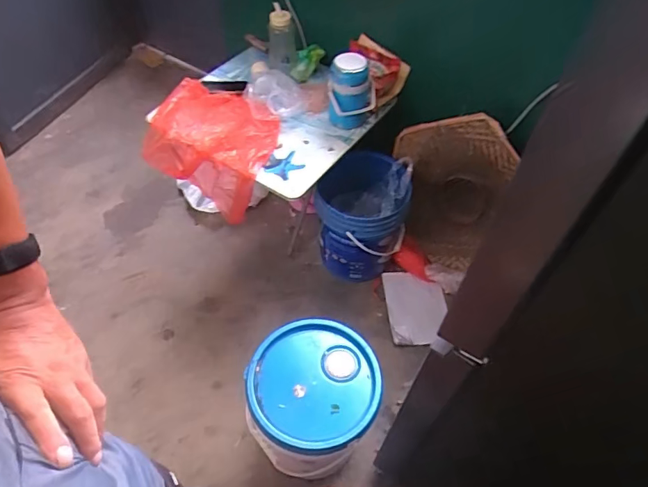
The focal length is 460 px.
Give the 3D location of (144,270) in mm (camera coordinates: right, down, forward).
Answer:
(-674, 100, 1741)

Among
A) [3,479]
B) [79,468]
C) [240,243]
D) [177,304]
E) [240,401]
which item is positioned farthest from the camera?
[240,243]

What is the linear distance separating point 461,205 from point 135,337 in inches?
49.92

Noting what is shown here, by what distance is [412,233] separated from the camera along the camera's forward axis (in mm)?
1874

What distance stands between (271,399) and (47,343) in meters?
0.681

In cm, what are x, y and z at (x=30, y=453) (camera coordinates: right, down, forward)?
(-23.0, 16.5, 36.4)

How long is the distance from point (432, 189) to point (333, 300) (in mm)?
566

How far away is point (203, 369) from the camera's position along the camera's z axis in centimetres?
150.0

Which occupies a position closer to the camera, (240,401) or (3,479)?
(3,479)

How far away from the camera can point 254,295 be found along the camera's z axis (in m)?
1.737

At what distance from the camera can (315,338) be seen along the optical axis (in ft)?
3.805

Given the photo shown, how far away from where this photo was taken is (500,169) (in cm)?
159.4

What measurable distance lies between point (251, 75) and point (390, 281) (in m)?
0.913

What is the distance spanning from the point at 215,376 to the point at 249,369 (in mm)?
430

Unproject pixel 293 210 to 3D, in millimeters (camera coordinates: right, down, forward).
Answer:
(-126, -138, 1934)

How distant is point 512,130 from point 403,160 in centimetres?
36.4

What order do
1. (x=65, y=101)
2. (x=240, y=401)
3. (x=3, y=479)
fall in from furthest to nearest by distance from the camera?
(x=65, y=101) → (x=240, y=401) → (x=3, y=479)

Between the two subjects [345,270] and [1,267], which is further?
[345,270]

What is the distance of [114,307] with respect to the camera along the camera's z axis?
1689 mm

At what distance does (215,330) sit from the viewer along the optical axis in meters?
1.586

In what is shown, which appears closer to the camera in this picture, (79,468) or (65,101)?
(79,468)

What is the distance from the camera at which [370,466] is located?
1.310 meters

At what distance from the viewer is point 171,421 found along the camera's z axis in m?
1.385
